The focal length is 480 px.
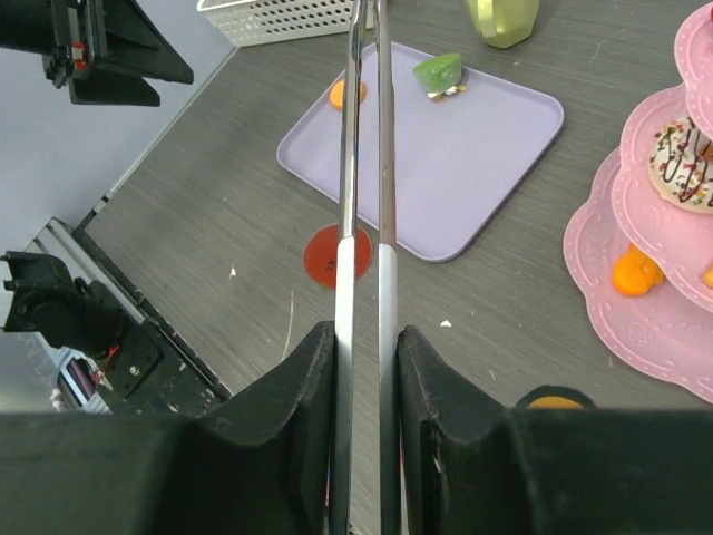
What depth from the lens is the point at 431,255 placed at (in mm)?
487

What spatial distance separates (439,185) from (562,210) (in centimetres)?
13.0

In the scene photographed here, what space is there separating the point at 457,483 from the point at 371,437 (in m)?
0.403

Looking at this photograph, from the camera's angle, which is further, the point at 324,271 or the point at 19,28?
the point at 324,271

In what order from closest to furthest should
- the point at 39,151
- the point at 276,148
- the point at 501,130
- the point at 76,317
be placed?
the point at 501,130 → the point at 76,317 → the point at 276,148 → the point at 39,151

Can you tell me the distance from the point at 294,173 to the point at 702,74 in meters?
0.461

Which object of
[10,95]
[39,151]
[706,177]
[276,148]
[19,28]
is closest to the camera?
[706,177]

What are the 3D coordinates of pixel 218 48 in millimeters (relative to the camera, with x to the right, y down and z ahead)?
(-245, -392, 874)

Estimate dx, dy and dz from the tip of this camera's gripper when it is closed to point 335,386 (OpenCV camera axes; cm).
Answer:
(-0.8, 0.8, -3.5)

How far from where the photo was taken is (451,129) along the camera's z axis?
1.784ft

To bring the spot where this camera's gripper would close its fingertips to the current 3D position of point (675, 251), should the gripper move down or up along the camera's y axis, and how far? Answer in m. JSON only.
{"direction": "up", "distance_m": 0.030}

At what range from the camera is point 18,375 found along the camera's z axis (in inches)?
27.04

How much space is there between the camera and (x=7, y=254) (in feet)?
1.707

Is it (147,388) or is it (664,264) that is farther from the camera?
(147,388)

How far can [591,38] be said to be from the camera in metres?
0.519

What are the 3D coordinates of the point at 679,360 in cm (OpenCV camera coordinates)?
(24.4, 7.0, 35.1)

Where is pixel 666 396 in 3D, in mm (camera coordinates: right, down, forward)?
(236, 98, 352)

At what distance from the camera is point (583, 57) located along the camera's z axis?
51.3 centimetres

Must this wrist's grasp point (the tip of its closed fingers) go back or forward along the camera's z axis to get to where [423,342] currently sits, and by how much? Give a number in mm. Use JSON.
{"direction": "back", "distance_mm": 29}

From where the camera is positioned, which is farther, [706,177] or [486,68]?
[486,68]

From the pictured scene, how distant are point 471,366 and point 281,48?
0.584m

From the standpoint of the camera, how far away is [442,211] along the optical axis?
1.652 ft

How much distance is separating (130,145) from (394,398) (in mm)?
876

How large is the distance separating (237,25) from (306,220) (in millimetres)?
380

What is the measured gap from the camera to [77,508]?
0.030 m

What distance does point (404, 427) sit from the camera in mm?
107

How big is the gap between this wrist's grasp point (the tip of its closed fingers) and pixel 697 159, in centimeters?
25.5
